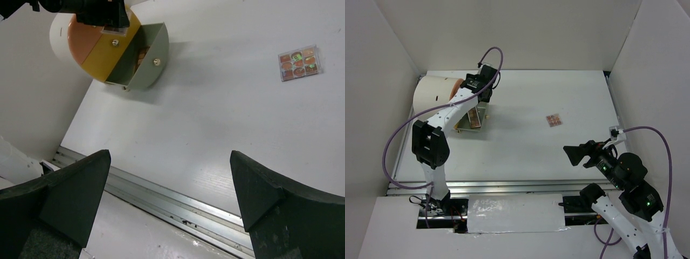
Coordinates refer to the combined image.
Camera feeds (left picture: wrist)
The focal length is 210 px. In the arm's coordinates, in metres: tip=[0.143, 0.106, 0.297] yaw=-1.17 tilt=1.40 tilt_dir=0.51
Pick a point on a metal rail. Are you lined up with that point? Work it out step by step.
Metal rail: at (178, 208)
Going straight down, the gripper lands at: (263, 207)
Offset right in the picture ≈ -0.176 m
Offset up in the picture ≈ 0.013 m
Picture right, in the arm's axes = (cos(yaw), sin(yaw)) = (cos(-1.17), sin(-1.17)) = (0.390, -0.921)
Picture up, in the arm's axes = (-sin(yaw), cos(yaw)) = (0.921, 0.390)
Move = offset right · picture right + offset up · picture up = -0.176 · (0.390, -0.921) + 0.013 · (0.921, 0.390) = (-0.057, 0.167) m
New position = tip + move = (0.143, 0.106) + (-0.057, 0.167) = (0.086, 0.273) m
Length of the move = √((-0.057)² + 0.167²) = 0.176 m
Lined up (within 0.02 m)? 0.176 ≥ 0.02, so no
